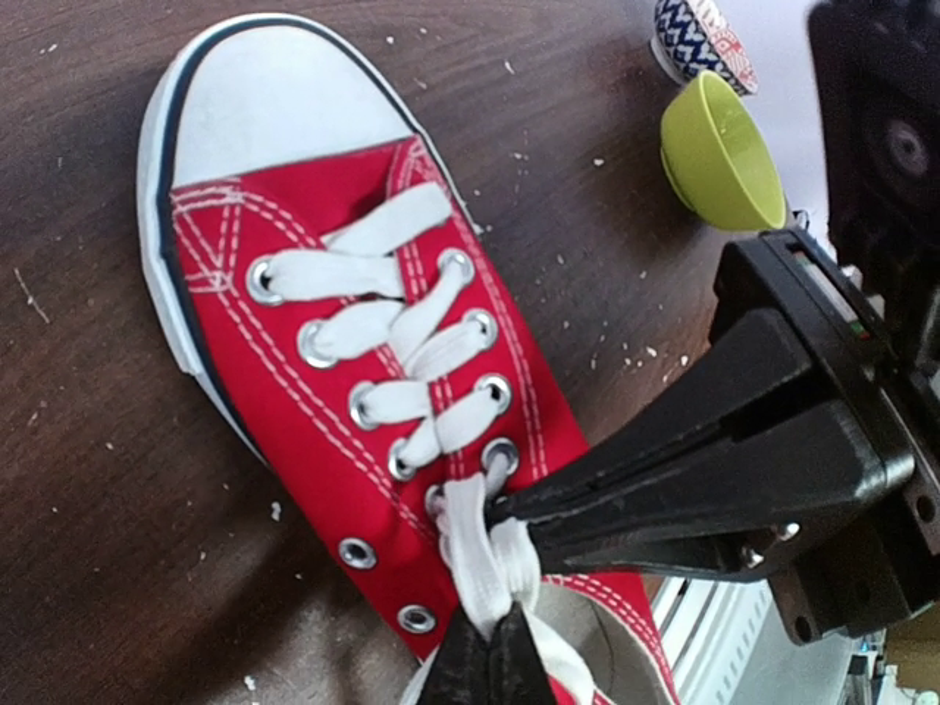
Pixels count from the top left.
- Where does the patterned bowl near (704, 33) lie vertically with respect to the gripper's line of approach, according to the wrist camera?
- Up by 19.0 centimeters
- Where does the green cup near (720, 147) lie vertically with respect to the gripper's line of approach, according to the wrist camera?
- Up by 10.1 centimeters
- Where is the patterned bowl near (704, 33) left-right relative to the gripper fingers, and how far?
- Right by 15.2 centimeters
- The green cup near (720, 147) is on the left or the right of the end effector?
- Right
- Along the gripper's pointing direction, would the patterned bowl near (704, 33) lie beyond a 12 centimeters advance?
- Yes
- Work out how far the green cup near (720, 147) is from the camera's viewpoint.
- 23.3 centimeters
